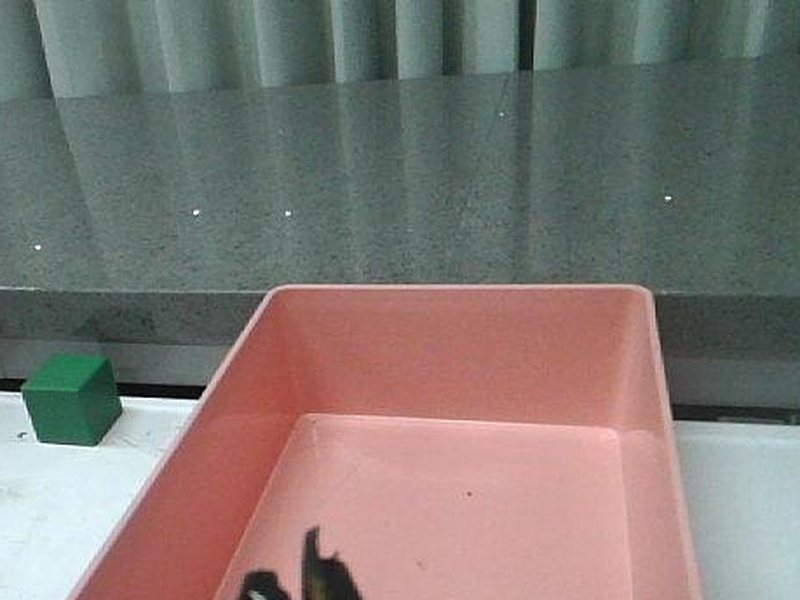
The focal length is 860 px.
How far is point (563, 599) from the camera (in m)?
0.45
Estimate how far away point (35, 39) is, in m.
1.27
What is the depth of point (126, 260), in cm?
67.7
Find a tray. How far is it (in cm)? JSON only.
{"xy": [427, 525], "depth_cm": 51.1}
